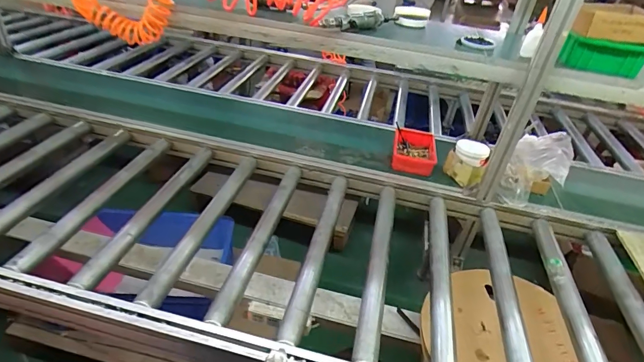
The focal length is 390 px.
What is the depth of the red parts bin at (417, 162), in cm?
126.8
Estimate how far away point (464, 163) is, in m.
1.143
